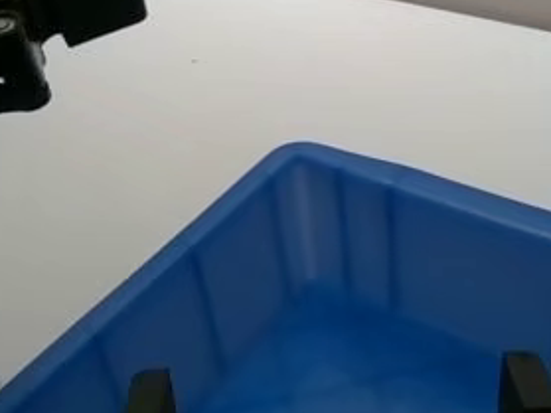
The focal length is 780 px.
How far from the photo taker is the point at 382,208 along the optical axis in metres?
0.302

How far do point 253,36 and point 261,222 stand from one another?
27.4cm

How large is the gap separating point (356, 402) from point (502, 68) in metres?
0.269

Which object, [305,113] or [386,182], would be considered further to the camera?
[305,113]

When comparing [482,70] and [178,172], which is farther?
[482,70]

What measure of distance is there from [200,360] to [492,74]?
0.928ft

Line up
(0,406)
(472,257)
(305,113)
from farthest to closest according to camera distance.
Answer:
(305,113)
(472,257)
(0,406)

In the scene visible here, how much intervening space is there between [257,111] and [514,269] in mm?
232

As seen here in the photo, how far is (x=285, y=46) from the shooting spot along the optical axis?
535 millimetres

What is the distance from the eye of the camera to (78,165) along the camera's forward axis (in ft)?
1.479

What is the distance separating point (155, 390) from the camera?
166mm

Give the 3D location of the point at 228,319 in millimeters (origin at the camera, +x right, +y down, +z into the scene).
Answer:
(-18, 44, 307)

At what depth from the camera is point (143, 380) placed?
16.9cm

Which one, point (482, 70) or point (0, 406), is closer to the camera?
point (0, 406)

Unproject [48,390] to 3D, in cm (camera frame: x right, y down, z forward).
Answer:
(-6.8, 5.5, 24.0)

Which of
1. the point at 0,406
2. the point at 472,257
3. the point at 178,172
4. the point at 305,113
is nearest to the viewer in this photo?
the point at 0,406

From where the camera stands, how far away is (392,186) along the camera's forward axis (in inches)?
11.53

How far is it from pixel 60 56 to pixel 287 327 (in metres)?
0.318

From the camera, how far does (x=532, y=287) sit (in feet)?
0.908

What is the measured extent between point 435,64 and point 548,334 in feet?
0.828

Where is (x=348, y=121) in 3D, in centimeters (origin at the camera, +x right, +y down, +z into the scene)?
(4.3, -5.0, 45.5)

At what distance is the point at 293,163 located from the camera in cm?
31.2

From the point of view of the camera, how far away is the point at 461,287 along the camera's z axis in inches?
11.80
